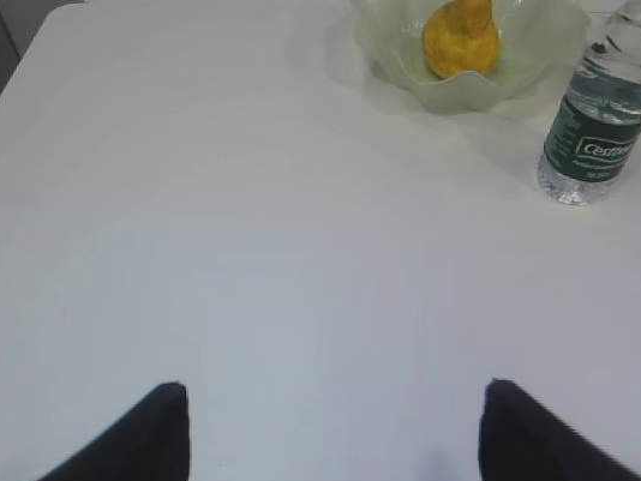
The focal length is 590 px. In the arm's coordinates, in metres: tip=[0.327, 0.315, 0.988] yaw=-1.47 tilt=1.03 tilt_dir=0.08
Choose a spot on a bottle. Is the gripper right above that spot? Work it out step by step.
Bottle: pixel (623, 72)
Where the gripper would land: below the picture
Error right in the picture ≈ 0.188 m
Error up in the picture ≈ 0.282 m
Picture right, in the arm's axes = (cos(yaw), sin(yaw)) = (cos(-1.47), sin(-1.47)) = (0.101, -0.995)
Picture up, in the arm's axes = (-sin(yaw), cos(yaw)) = (0.995, 0.101)
Move = error right × picture right + error up × picture up = 0.188 × (0.101, -0.995) + 0.282 × (0.995, 0.101) = (0.300, -0.159) m
Goal = tip + move = (0.327, 0.315) + (0.300, -0.159) = (0.627, 0.156) m
Length of the move = √(0.300² + (-0.159)²) = 0.340 m
Lined up (within 0.02 m)? 0.340 ≥ 0.02, so no
